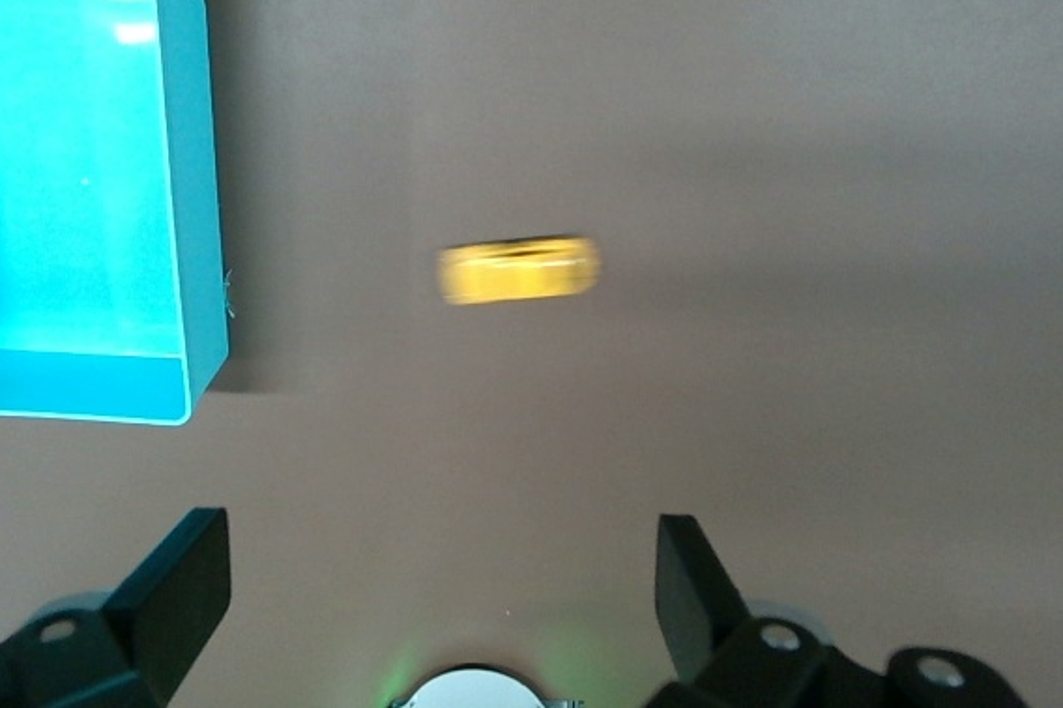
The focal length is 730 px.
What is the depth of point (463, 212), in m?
0.591
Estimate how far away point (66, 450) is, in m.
0.663
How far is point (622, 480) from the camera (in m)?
0.654
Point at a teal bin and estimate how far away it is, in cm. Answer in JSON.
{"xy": [201, 182], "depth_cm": 55.5}
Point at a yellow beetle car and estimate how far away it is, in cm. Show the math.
Pixel: (521, 272)
Opposite edges: (438, 278), (600, 262)
Apparent size = sqrt((600 - 438)^2 + (278 - 262)^2) = 163 px
Physical size ≈ 13.5 cm
Distance from the camera = focal length * physical size / apparent size = 730 * 13.5 / 163 = 60.5 cm
